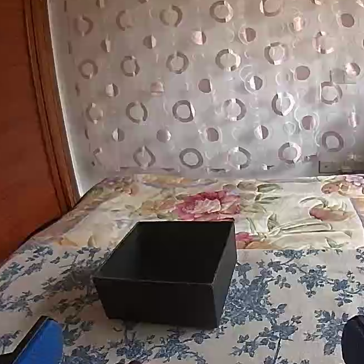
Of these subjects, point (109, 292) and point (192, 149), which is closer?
point (109, 292)

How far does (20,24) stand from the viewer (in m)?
1.230

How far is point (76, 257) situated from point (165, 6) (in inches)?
78.25

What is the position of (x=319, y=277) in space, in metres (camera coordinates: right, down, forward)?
(0.159, 0.109, 0.363)

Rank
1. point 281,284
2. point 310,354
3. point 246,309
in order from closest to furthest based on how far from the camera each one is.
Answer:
point 310,354 < point 246,309 < point 281,284

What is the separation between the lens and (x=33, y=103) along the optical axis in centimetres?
134.7

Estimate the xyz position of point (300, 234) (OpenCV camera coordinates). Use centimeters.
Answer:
(37.4, 16.0, 103.1)

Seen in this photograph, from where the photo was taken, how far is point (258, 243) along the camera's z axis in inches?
39.43

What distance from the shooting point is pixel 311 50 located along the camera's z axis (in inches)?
75.24

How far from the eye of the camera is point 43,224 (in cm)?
137.8

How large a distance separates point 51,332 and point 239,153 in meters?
2.199

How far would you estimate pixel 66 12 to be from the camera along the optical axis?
2.173 meters

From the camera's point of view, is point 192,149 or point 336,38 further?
point 192,149

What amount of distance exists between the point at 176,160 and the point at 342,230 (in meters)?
1.495

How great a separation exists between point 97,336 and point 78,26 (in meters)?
2.355

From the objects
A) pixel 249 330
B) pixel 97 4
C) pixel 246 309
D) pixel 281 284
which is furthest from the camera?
pixel 97 4

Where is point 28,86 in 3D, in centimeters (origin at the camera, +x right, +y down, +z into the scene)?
(-65.0, -42.0, 131.2)

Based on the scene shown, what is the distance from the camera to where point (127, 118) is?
2344 mm

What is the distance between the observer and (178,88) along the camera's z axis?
2194 mm

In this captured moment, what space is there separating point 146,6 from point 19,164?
4.608 ft

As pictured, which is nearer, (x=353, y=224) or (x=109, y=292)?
(x=109, y=292)

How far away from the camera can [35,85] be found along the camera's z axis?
1.350 m

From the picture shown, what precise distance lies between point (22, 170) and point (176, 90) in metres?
1.230
